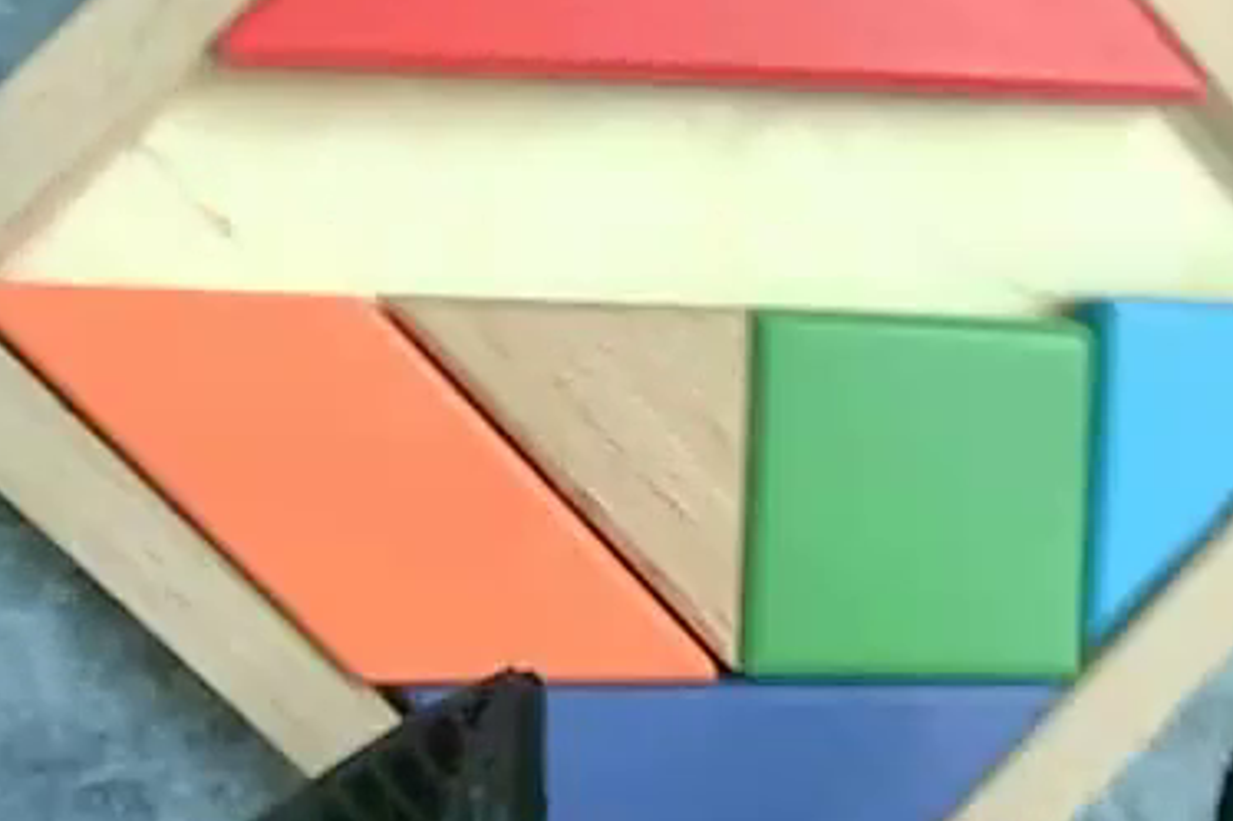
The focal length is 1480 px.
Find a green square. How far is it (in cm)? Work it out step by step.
Location: (918, 469)
Endpoints: (913, 674), (922, 322)
Size in pixels = sqrt((922 - 913)**2 + (674 - 322)**2) = 352 px
True size ~ 3.7 cm
Distance = focal length * true size / size in pixels = 1480 * 3.7 / 352 = 15.6 cm
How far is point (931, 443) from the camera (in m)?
0.16
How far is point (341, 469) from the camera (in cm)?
14.6
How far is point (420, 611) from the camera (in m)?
0.15
